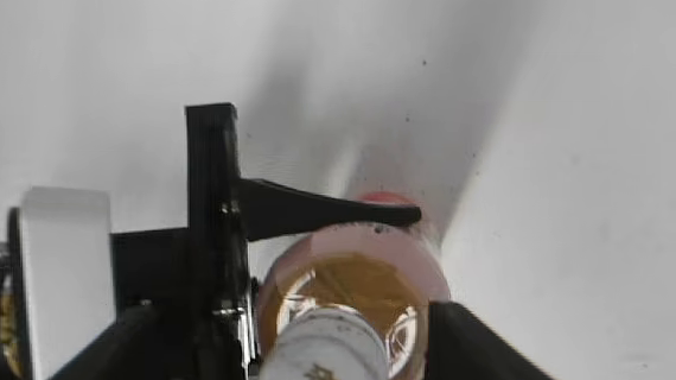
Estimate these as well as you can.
1. gripper to the bottle: go left or go right?
right
2. The gripper should point straight at the white cap. How far must it move in each in-plane direction, in millimeters?
6 to the right; 4 down
